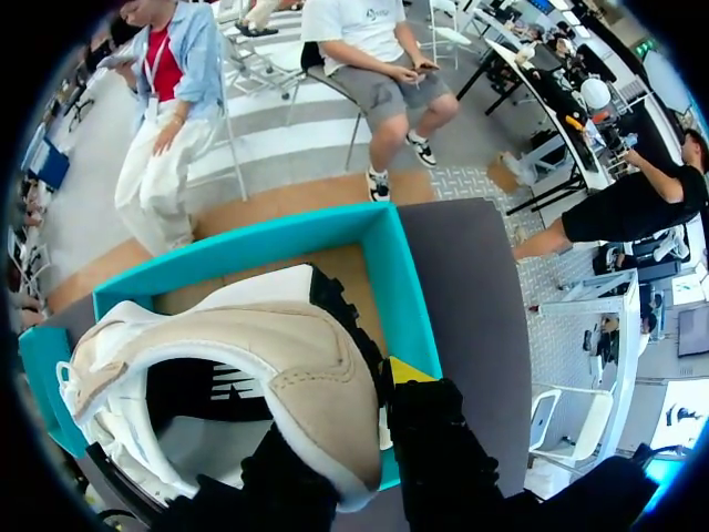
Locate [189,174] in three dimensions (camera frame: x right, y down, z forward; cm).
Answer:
(-103.7, -56.3, 95.0)

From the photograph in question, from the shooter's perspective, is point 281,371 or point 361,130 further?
point 361,130

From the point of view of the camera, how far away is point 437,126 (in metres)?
1.084

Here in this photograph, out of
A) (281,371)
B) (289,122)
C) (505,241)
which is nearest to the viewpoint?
(281,371)

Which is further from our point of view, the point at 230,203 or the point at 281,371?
the point at 230,203

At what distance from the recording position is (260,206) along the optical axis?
1.048m

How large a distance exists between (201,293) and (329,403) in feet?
1.024

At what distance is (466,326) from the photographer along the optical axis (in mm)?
384

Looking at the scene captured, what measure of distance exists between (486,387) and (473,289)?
0.196 m

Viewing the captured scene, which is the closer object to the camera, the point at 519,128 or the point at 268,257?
the point at 268,257

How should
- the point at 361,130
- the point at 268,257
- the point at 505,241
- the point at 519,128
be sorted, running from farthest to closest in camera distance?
1. the point at 519,128
2. the point at 361,130
3. the point at 505,241
4. the point at 268,257

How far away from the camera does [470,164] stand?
4.753 feet

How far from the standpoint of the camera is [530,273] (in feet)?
4.819

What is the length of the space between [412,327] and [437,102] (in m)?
1.078

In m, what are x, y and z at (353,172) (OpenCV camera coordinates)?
(-0.093, -0.555, 1.206)

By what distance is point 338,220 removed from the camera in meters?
0.217

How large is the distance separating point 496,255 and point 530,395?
1.168 ft

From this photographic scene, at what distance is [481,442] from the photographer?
14.02 inches

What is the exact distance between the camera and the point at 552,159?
63.78 inches

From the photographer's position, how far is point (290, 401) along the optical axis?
2.21 inches

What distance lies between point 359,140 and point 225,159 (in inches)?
31.52

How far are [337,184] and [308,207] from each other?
20.3 cm

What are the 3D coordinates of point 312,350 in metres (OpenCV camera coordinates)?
(-0.020, 0.027, 0.075)
